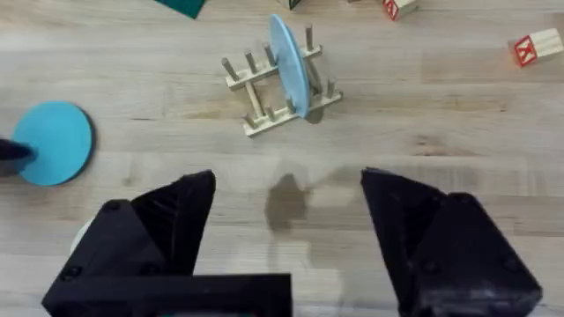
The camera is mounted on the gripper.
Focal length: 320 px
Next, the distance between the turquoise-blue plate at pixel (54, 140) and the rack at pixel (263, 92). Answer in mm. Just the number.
292
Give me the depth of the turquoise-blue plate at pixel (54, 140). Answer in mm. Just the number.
435
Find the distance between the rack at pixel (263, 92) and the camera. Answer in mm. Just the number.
420
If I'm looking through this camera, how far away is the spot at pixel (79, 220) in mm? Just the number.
419
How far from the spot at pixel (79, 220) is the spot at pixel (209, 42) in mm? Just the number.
291
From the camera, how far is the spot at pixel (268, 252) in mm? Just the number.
392
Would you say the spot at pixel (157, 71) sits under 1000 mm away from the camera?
Yes
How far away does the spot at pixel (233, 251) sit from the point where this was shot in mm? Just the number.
396
